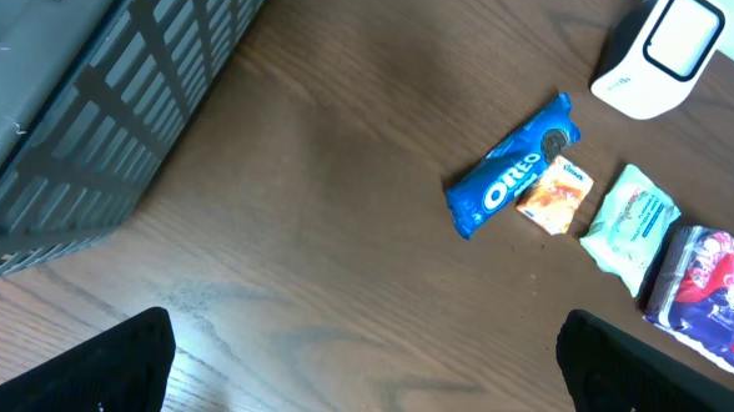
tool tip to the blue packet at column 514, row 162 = 35.9 centimeters
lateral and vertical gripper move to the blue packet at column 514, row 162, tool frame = right 15.4 centimeters, then down 8.7 centimeters
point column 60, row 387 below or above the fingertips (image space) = below
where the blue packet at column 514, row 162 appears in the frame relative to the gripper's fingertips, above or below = above
